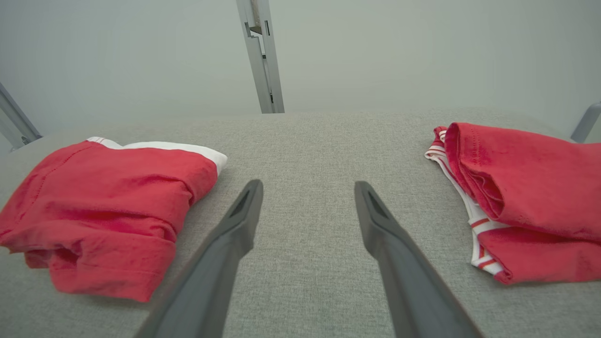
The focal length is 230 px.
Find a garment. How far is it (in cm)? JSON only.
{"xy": [95, 210], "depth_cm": 17.5}
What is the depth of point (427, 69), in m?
0.632
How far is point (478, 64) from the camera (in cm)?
61.0
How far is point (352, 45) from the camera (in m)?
0.620
